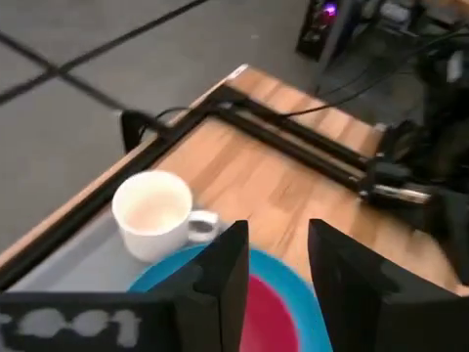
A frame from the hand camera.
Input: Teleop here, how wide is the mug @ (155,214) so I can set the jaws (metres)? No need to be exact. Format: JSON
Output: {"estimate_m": 0.08}
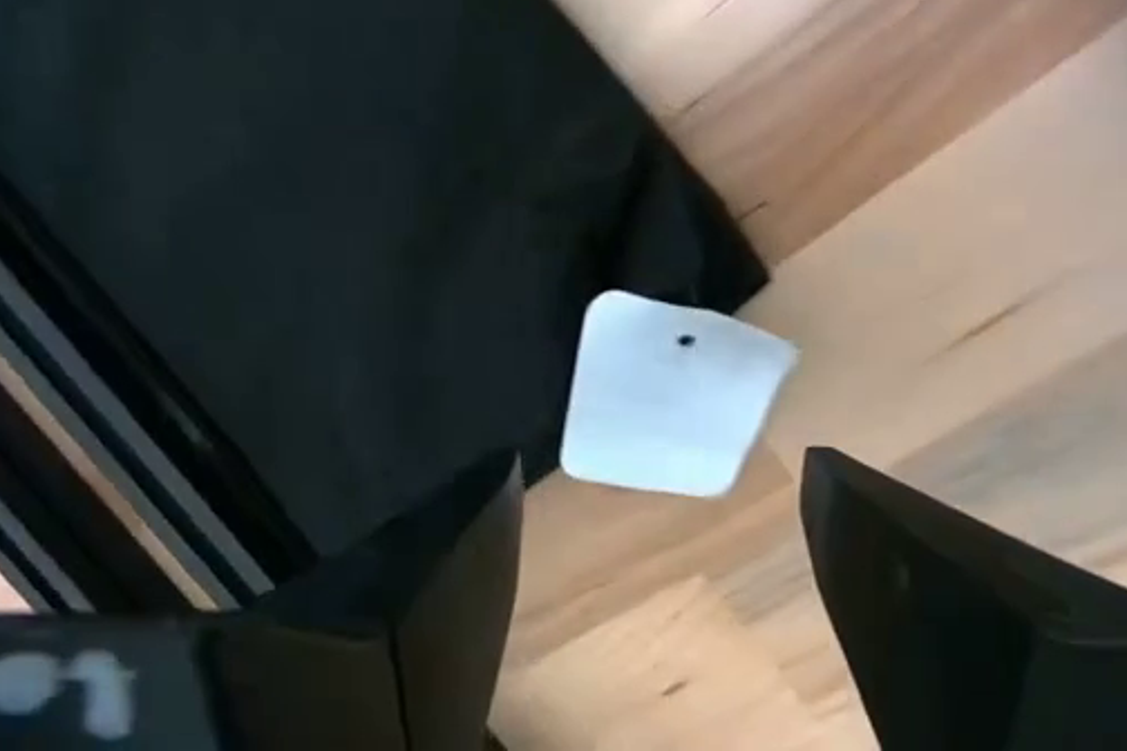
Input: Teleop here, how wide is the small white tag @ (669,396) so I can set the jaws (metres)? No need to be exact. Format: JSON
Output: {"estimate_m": 0.04}
